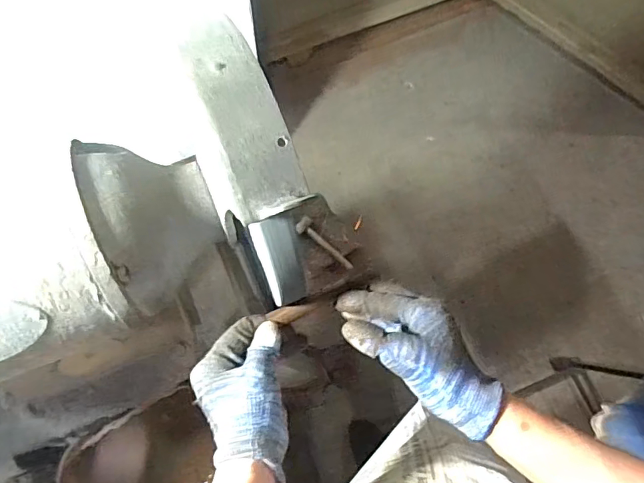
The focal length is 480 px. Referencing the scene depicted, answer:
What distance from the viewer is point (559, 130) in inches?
61.42

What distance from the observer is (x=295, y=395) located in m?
1.25

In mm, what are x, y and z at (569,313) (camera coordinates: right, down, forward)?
(693, 203, 1353)

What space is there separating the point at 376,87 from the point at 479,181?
46.8cm

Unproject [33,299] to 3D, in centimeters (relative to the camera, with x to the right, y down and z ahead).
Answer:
(-19.3, 3.9, 32.4)

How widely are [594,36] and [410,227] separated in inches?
34.33

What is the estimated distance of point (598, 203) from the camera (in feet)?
4.87

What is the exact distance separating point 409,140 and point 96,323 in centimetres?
126.2

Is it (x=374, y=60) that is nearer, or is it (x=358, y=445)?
(x=358, y=445)

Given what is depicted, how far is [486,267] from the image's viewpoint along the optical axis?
1.37 metres

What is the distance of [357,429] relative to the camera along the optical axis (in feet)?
4.07

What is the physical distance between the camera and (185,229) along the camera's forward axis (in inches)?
15.03

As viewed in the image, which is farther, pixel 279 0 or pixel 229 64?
pixel 279 0

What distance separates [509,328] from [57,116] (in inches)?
49.14

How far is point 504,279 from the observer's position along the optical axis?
1362 millimetres

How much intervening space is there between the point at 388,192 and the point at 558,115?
64.4cm

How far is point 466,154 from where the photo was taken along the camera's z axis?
1.47 m

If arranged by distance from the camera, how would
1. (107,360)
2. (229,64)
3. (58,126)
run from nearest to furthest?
(229,64), (107,360), (58,126)

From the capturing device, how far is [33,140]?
1063mm

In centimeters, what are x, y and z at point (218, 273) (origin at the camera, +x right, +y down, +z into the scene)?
(-12.9, 4.0, 60.2)

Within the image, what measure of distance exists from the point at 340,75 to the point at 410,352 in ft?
4.67

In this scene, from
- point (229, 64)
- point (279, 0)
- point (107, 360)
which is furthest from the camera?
point (279, 0)

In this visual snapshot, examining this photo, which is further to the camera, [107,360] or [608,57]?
[608,57]
